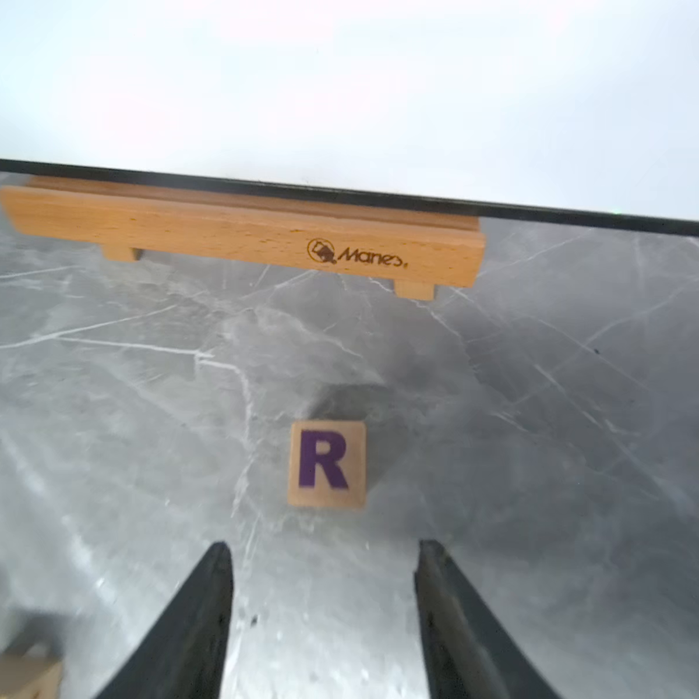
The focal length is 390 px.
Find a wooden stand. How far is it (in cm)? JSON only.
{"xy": [417, 249], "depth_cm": 13.6}
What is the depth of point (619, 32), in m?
0.099
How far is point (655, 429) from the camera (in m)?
0.167
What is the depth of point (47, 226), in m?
0.162
